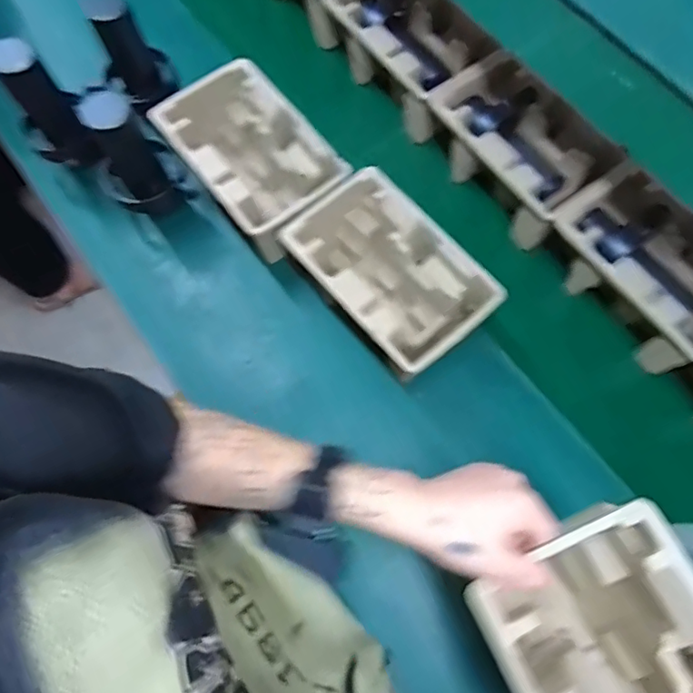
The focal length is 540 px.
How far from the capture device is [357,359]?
0.678m

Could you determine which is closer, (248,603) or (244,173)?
(248,603)

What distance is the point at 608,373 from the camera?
0.747 m

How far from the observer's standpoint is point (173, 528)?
0.284m

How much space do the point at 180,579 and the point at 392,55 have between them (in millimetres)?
678

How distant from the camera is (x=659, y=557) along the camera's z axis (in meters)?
0.367

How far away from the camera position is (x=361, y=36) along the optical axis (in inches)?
28.62

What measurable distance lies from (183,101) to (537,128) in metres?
0.460

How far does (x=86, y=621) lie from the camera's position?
209 mm

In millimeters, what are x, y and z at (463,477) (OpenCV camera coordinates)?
(89, 99, 407)

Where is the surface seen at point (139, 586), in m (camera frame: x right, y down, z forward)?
(-0.089, 0.103, 0.236)

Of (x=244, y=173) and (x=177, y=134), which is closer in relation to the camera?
(x=177, y=134)

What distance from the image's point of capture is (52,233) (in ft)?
4.464

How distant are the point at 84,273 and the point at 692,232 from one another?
1413 mm

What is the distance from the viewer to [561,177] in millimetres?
685

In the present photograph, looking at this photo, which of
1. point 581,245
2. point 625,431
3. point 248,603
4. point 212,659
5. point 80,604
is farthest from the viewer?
point 625,431

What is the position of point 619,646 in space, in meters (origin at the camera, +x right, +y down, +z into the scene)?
(0.217, 0.237, 0.421)

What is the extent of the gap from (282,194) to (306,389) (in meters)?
0.266

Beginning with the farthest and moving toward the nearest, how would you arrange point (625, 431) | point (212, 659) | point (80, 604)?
1. point (625, 431)
2. point (212, 659)
3. point (80, 604)

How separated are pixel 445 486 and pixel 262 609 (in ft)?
0.502

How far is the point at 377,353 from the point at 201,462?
341 millimetres

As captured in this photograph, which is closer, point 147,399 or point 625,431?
point 147,399

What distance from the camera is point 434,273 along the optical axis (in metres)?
0.624
